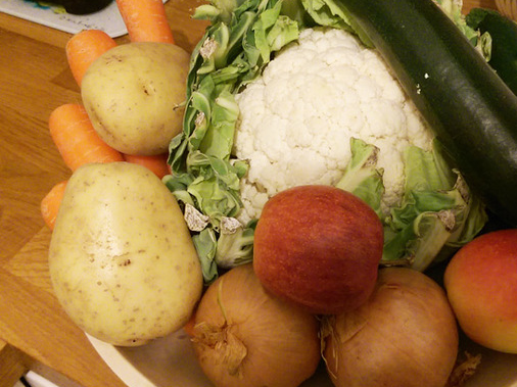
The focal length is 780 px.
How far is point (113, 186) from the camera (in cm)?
46.0
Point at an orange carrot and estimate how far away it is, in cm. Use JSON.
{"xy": [142, 7], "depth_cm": 59.6}
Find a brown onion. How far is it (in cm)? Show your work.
Pixel: (253, 339)
Edge pixels: (207, 289), (297, 385)
Apparent size = sqrt((297 - 207)^2 + (385 - 289)^2) = 132 px
True size ≈ 7.4 cm
Depth = focal length * true size / apparent size = 780 * 7.4 / 132 = 43.7 cm
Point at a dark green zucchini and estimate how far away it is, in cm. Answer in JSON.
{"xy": [453, 90], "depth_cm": 47.7}
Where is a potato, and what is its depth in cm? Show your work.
Pixel: (123, 254)
Edge pixels: (98, 164), (145, 342)
Apparent size = sqrt((145 - 98)^2 + (342 - 164)^2) = 184 px
True size ≈ 10.6 cm
Depth = focal length * true size / apparent size = 780 * 10.6 / 184 = 44.9 cm
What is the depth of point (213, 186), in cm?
51.0
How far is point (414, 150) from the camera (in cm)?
51.2
